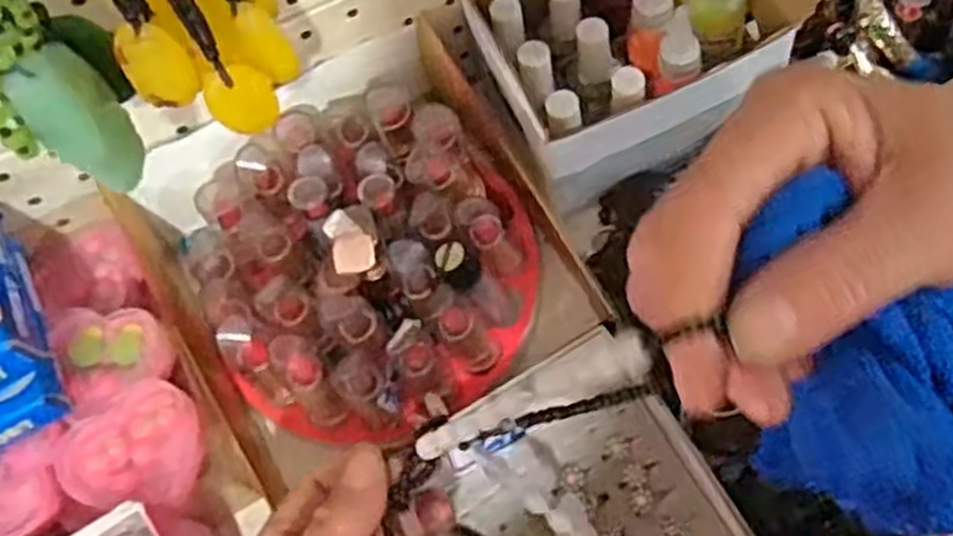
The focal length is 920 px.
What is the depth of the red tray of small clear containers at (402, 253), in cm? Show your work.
Opposite edges: (294, 108), (420, 422)
Actual size ~ 16.7 cm
Size in pixels = sqrt((420 - 294)**2 + (422 - 108)**2) = 338 px
Depth = focal length * actual size / size in pixels = 920 * 16.7 / 338 = 45.5 cm
